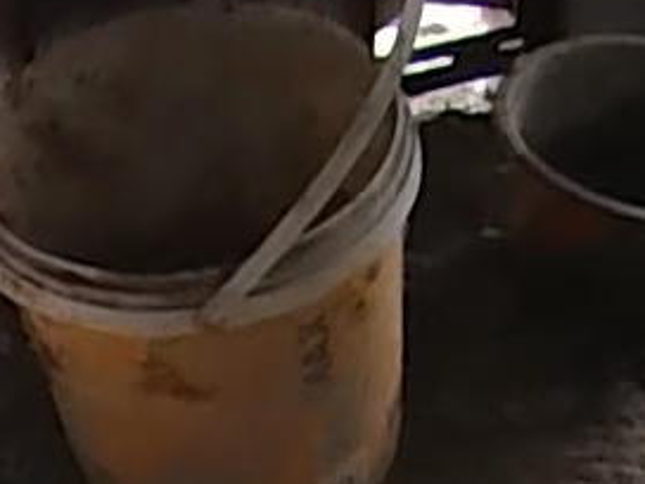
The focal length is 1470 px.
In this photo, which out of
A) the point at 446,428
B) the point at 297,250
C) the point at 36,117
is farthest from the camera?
the point at 446,428

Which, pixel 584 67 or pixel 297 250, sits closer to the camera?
pixel 297 250

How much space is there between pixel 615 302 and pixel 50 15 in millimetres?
563

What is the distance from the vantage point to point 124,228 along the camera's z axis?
1125 mm

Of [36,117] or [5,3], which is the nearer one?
[36,117]

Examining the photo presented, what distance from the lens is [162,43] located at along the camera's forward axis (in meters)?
1.10

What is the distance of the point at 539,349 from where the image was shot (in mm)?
1263

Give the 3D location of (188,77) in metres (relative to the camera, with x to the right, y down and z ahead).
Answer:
(-0.101, -0.125, 1.113)

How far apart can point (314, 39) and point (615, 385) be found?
16.01 inches

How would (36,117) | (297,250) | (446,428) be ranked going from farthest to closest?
(446,428) → (36,117) → (297,250)

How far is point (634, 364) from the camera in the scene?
49.56 inches

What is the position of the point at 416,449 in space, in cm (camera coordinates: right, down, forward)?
(7.2, 16.2, 116.7)

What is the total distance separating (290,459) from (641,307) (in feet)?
1.28

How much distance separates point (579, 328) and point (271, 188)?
0.32 metres

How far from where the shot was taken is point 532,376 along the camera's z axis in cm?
125.3

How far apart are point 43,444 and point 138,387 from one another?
8.36 inches

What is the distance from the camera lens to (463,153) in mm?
1518

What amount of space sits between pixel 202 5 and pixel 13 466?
0.39 meters

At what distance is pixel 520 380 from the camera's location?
49.25 inches

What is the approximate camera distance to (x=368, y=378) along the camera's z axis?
1.05 meters

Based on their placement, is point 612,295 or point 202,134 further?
point 612,295

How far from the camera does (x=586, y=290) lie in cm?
126.5

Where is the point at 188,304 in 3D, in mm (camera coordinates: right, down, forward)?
(-81, 38, 895)
